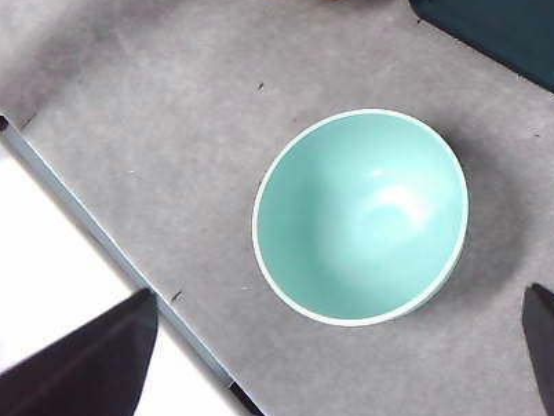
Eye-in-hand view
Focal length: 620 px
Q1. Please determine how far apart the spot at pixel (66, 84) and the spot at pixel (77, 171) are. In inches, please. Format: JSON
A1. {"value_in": 3.5}

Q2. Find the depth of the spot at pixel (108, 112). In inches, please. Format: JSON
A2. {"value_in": 19.9}

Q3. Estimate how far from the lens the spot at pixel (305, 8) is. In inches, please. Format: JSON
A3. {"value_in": 18.1}

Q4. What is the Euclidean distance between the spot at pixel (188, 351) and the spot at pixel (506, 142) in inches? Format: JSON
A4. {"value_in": 9.3}

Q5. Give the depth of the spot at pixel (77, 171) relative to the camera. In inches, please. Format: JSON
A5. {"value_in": 19.5}

